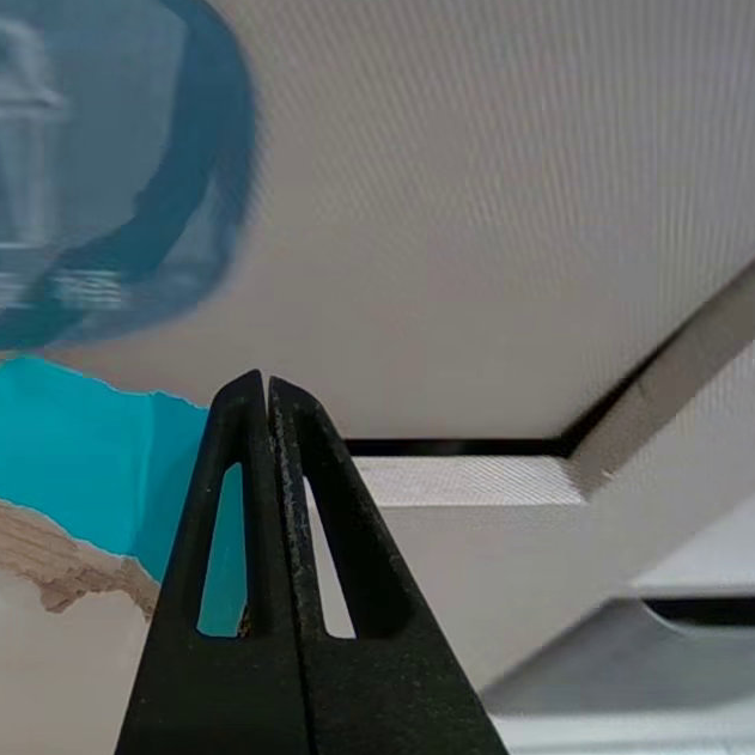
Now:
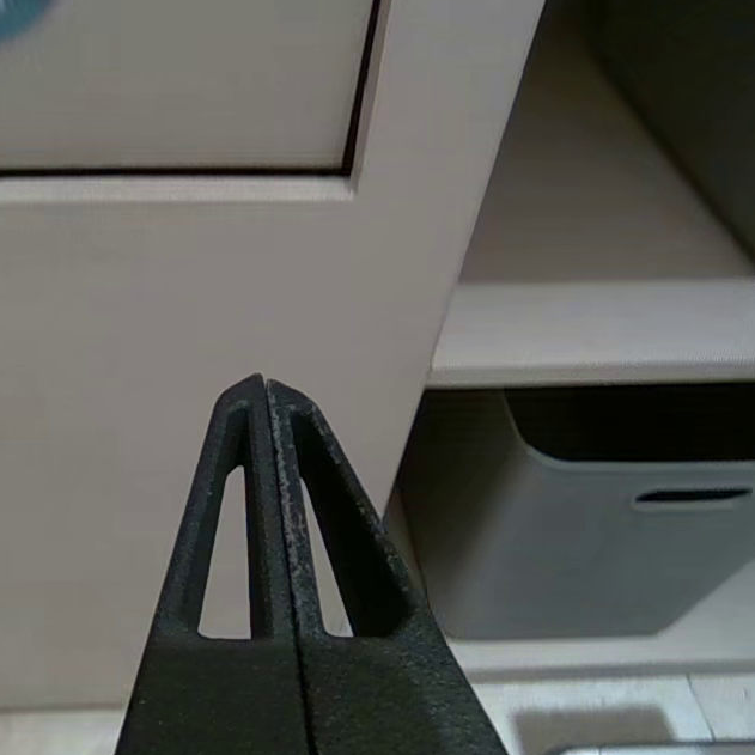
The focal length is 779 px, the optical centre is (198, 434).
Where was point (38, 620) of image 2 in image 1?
[60, 751]
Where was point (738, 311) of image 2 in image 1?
out of view
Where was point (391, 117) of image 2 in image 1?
[679, 428]
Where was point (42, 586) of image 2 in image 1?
[69, 735]
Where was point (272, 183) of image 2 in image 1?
[469, 468]
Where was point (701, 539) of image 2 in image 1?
out of view
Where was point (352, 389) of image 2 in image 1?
[490, 619]
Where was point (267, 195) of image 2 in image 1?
[463, 489]
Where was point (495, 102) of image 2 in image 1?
out of view
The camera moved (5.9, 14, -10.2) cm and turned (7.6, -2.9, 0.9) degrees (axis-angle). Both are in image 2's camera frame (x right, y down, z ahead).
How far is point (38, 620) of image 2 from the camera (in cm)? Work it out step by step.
Same point in image 1: (60, 751)
Lens distortion: small
With the camera's turn undone = (60, 751) rotated by (-7.6, 2.9, -0.9) degrees = (99, 878)
Disparity in y = 878 - 620 = 258 px
Pixels from centre = 878 - 434 = 444 px
Depth = (focal length * move down - pixels from centre * move ahead) / disparity = (779 * 14 - 444 * (-10.2)) / 258 = (10906 - (-4528.8)) / 258 = 15434.8 / 258 = 59.8 cm
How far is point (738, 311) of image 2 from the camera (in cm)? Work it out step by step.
Same point in image 1: out of view, so can't triangulate
Depth by eye ≈ 44.4 cm
